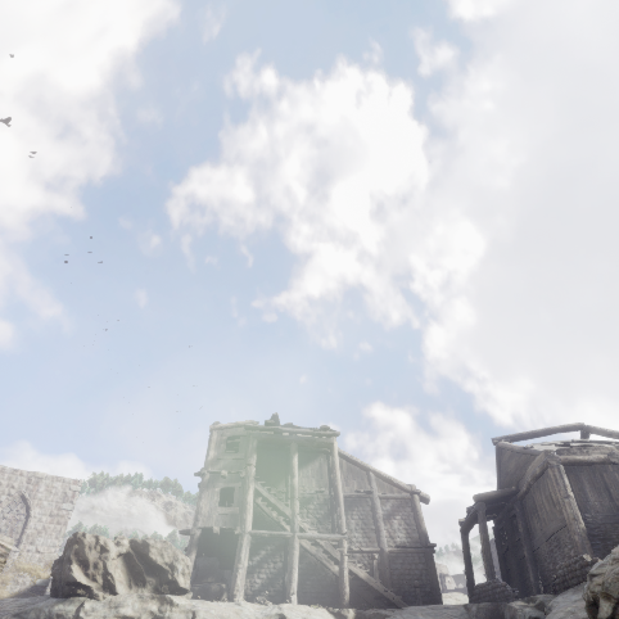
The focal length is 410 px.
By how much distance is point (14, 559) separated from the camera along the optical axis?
21886 mm

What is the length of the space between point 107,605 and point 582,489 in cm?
1827

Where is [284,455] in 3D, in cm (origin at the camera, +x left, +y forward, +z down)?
(147, 2345, 894)

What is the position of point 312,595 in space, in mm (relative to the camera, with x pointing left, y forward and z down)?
(-160, 18462, 14077)

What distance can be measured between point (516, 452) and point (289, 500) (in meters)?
12.3

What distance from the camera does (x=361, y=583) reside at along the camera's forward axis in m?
19.1

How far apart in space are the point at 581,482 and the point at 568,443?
317cm

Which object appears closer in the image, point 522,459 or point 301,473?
point 522,459

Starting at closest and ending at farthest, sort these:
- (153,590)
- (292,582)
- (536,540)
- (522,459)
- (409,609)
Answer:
1. (153,590)
2. (409,609)
3. (292,582)
4. (536,540)
5. (522,459)

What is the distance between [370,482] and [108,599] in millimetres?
14738

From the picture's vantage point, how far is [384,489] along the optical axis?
75.0ft

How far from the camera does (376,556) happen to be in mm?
18255

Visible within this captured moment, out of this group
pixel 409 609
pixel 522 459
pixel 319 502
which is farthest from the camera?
pixel 319 502

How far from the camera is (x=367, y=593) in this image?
18653 millimetres

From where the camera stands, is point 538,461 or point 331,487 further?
point 331,487

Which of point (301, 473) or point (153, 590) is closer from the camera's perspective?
point (153, 590)

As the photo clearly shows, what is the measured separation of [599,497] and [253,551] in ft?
51.7

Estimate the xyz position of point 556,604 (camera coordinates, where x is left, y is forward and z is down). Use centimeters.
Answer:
(-735, 1124, 889)

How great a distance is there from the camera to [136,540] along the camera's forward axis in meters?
13.9

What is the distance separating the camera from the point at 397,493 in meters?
22.7

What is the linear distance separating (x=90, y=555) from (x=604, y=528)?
62.3 feet

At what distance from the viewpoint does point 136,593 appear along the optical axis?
12.1 meters

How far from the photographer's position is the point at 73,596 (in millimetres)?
12297
